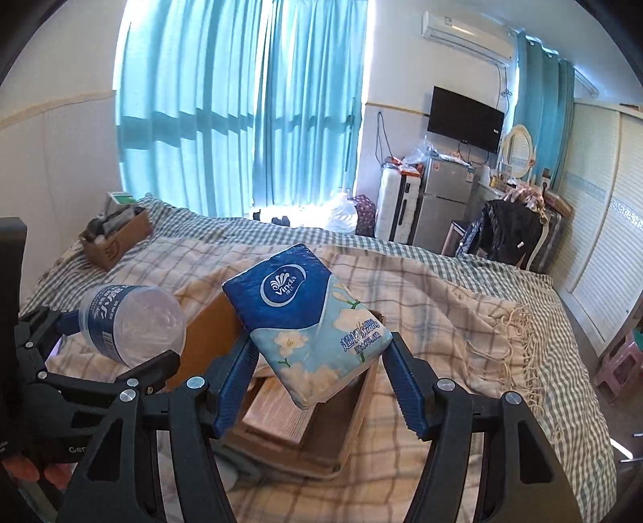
the spot at pixel (x=515, y=205) vs the blue Vinda tissue pack at (x=306, y=318) farther: The spot at pixel (x=515, y=205)
the blue Vinda tissue pack at (x=306, y=318) → the spot at pixel (x=499, y=159) length: 2.47 m
the spot at pixel (x=369, y=122) depth (from camera): 1.85 m
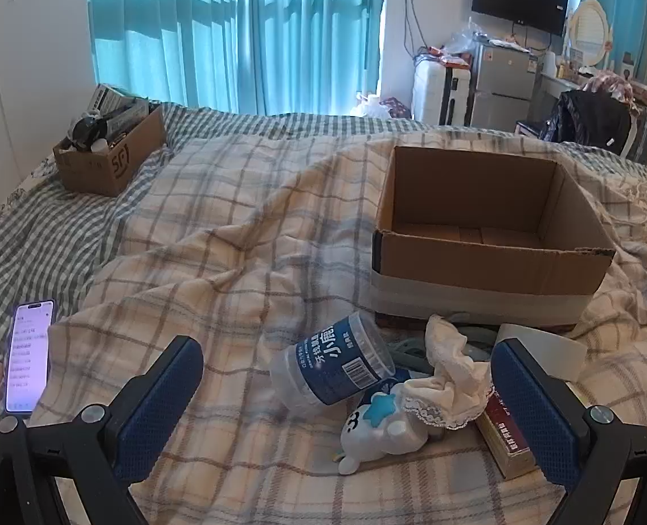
the white cloth at (x=451, y=377) vs the spot at pixel (x=442, y=292) farther: The spot at pixel (x=442, y=292)
the white toy at (x=380, y=432) → the bottle at (x=331, y=366) length: 0.06 m
the spot at pixel (x=540, y=105) depth (from camera): 1.86 m
